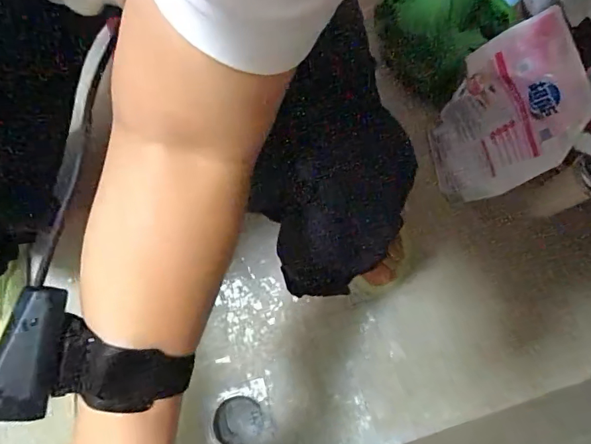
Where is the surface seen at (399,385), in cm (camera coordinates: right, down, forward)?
(15.3, 23.8, 64.6)

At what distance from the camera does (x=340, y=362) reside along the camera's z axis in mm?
666

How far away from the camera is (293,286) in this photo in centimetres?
49.0

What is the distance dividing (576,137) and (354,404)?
0.462 m

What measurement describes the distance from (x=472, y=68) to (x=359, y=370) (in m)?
0.468

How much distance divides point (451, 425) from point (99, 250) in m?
0.555

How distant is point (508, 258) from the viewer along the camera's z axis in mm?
649

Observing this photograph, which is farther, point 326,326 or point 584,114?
point 326,326

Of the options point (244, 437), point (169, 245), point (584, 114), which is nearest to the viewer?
point (169, 245)

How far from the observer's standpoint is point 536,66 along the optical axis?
0.545 m

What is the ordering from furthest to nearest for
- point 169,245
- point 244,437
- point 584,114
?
point 244,437 > point 584,114 > point 169,245

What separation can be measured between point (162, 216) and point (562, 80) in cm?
49.8

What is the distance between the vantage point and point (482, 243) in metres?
0.677

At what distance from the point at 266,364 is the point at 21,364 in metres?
0.445

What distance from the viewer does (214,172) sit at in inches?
10.06

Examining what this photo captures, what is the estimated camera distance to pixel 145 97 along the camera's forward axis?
257 millimetres

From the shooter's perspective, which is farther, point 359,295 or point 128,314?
point 359,295

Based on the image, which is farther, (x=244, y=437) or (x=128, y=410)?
(x=244, y=437)

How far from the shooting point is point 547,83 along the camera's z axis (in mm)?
530

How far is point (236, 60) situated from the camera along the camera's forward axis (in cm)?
21.4

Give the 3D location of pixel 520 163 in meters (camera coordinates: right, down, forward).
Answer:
(0.301, -0.078, 0.575)

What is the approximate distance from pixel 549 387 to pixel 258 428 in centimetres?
41.0

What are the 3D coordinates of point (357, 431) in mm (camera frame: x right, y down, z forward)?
(89, 298, 638)
